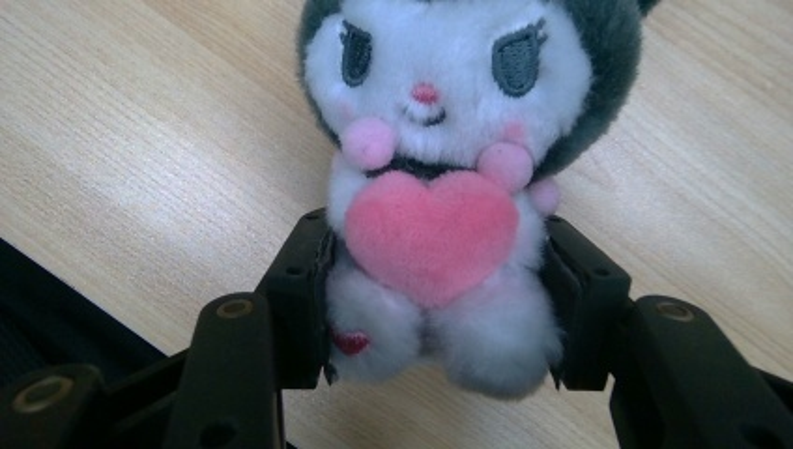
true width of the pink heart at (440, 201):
3 centimeters.
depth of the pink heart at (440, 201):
6 centimeters.
